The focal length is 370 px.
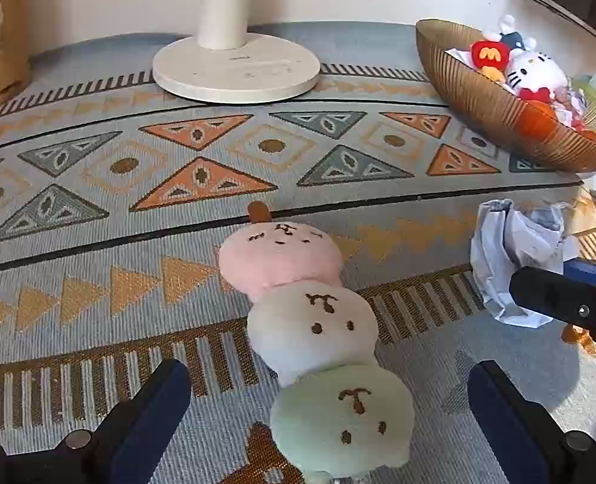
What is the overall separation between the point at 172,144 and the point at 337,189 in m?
0.116

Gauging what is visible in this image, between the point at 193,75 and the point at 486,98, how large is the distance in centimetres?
23.6

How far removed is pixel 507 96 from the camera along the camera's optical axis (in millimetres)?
228

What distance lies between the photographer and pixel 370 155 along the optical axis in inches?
10.16

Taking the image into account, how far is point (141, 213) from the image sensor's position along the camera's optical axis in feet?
0.624

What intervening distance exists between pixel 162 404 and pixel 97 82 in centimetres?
32.0

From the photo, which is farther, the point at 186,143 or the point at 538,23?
the point at 538,23

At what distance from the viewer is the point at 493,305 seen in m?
0.171

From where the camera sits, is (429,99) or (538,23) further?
(538,23)

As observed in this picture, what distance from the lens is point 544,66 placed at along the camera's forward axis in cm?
25.1

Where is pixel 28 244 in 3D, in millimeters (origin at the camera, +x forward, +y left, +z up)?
(164, 151, 1)

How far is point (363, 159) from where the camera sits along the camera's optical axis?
0.253 m

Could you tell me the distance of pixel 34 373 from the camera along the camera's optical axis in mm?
122

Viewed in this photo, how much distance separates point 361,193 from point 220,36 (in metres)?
0.222

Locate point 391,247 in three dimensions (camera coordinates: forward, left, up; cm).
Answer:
(20.0, -5.2, -0.3)

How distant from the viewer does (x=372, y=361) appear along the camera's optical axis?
0.129m

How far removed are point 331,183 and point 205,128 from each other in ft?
0.334

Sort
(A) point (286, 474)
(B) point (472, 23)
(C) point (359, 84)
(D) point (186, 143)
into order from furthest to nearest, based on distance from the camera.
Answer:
(B) point (472, 23) → (C) point (359, 84) → (D) point (186, 143) → (A) point (286, 474)

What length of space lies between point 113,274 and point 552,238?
21.7 cm

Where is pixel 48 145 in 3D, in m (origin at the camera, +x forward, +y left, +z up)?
(0.221, 0.187, 0.073)

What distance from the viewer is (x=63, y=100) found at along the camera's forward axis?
26.4cm

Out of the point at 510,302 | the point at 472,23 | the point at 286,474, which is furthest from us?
the point at 472,23

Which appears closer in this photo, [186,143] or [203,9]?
[186,143]
